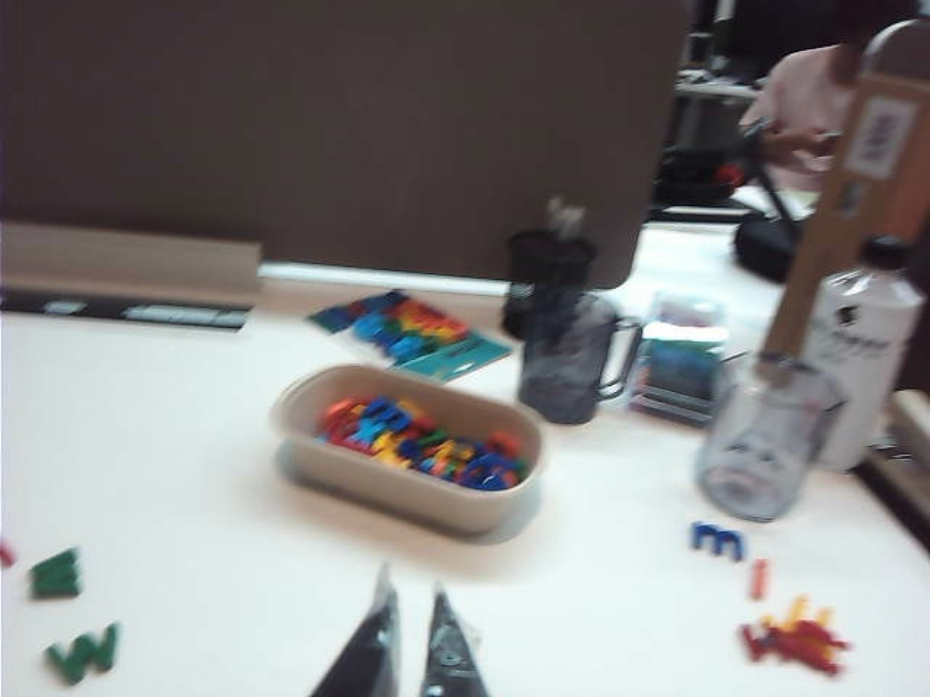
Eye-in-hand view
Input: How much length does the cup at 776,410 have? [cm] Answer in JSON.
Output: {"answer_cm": 12.1}
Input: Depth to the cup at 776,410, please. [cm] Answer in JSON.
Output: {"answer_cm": 43.4}
